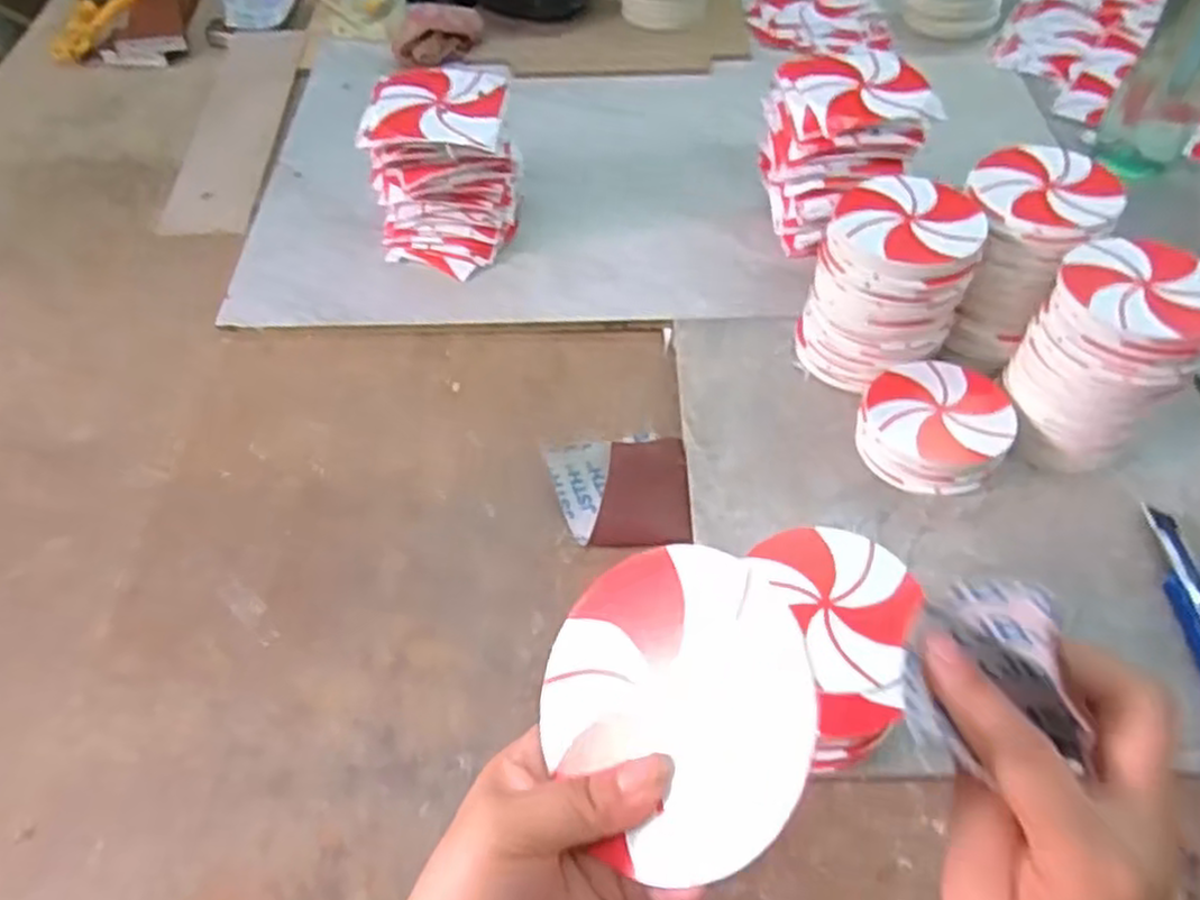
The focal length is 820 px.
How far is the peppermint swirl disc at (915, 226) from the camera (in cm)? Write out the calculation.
Edges: (833, 211), (983, 245)
Real size ≈ 10.6 cm
Size in the image = √((983 - 833)² + (245 - 211)²) = 154 px
Distance = focal length × real size / size in the image = 820 × 10.6 / 154 = 56.4 cm
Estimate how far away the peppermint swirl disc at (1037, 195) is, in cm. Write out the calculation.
Edges: (966, 183), (1126, 205)
Real size ≈ 11.5 cm
Size in the image = √((1126 - 966)² + (205 - 183)²) = 162 px
Distance = focal length × real size / size in the image = 820 × 11.5 / 162 = 58.2 cm
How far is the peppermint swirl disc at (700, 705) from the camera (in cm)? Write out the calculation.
Edges: (677, 545), (677, 891)
Real size ≈ 10.7 cm
Size in the image = 891 - 545 = 346 px
Distance = focal length × real size / size in the image = 820 × 10.7 / 346 = 25.4 cm
